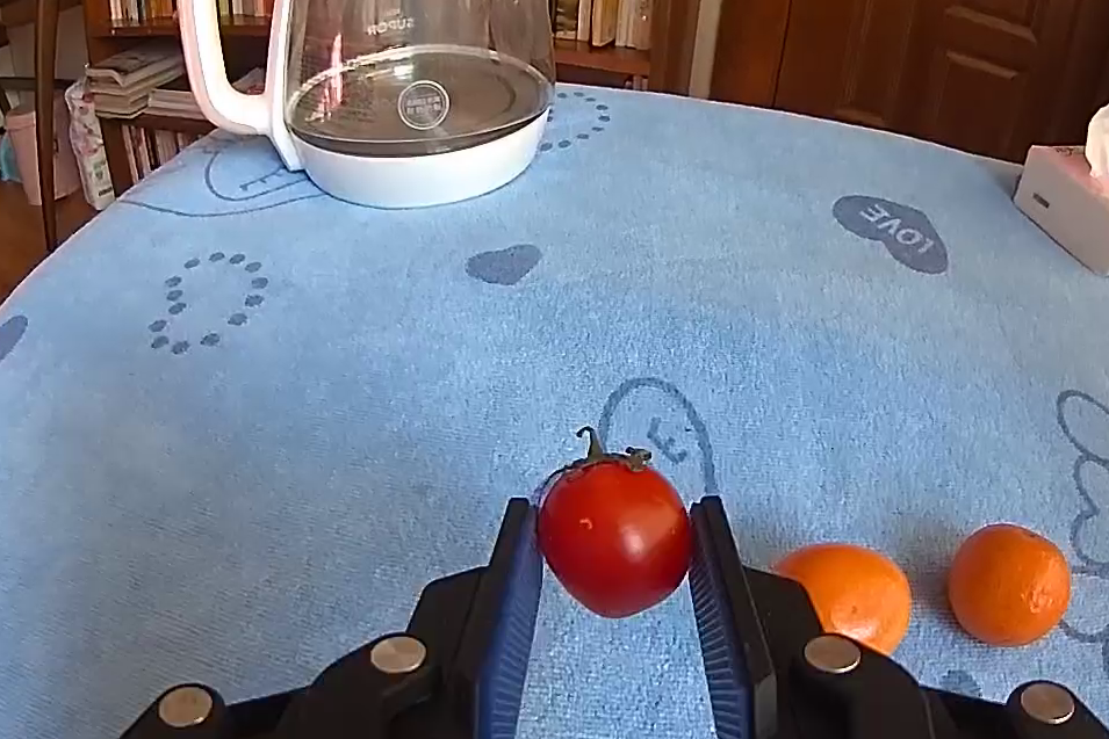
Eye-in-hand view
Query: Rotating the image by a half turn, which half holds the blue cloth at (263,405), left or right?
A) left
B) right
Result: B)
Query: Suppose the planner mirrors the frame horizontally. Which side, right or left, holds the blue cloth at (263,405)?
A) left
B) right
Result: B)
